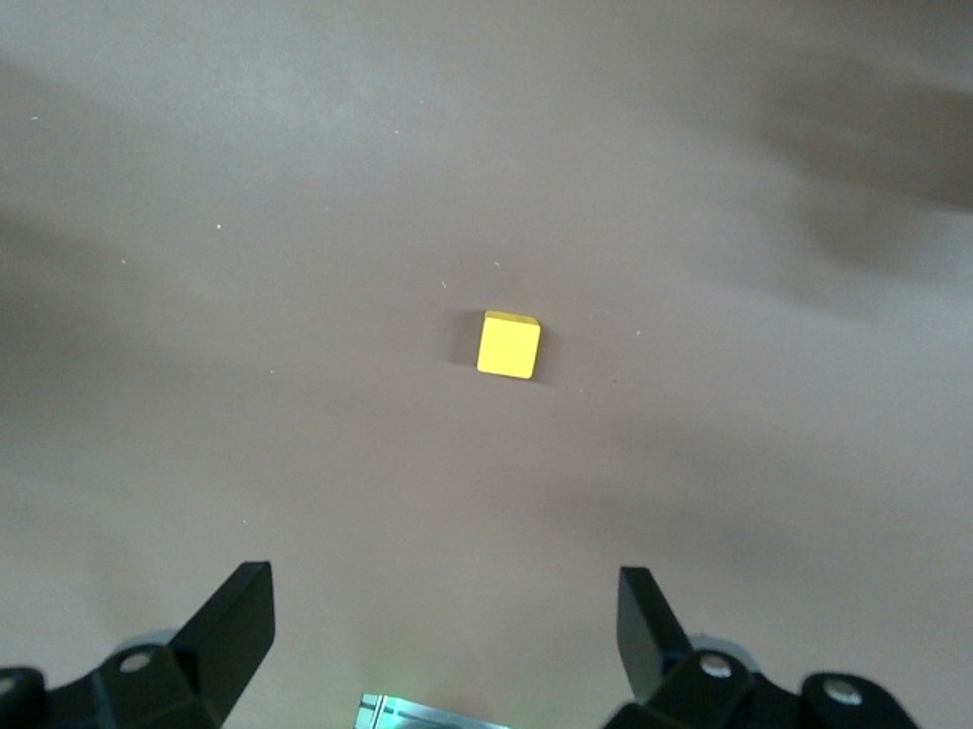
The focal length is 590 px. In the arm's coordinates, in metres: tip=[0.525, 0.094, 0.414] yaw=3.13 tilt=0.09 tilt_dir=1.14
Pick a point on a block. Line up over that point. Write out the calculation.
Block: at (511, 343)
Going straight down, the gripper lands at: (489, 350)
Offset right in the picture: about 0.020 m
Offset up in the picture: about 0.006 m
Picture right, in the arm's axes = (cos(yaw), sin(yaw)) = (cos(3.13), sin(3.13)) = (-1.000, 0.012)
Picture up, in the arm's axes = (-sin(yaw), cos(yaw)) = (-0.012, -1.000)
Move = offset right * picture right + offset up * picture up = 0.020 * (-1.000, 0.012) + 0.006 * (-0.012, -1.000) = (-0.020, -0.006) m
Goal = tip + move = (0.525, 0.094) + (-0.020, -0.006) = (0.505, 0.088) m
Distance to move = sqrt((-0.020)^2 + (-0.006)^2) = 0.021 m
Lined up already (within 0.02 m)? 0.021 >= 0.02, so no
